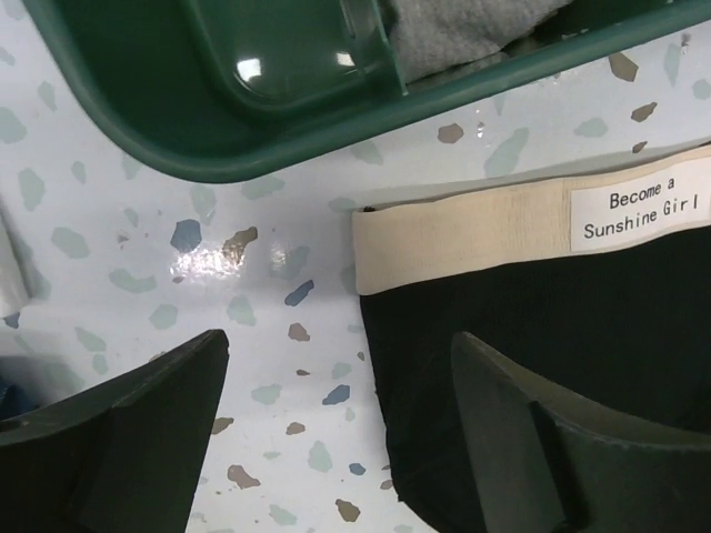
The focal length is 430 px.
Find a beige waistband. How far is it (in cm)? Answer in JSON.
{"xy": [561, 217], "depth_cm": 18.9}
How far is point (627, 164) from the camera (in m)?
0.183
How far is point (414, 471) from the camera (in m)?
0.231
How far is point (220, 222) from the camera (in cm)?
18.1
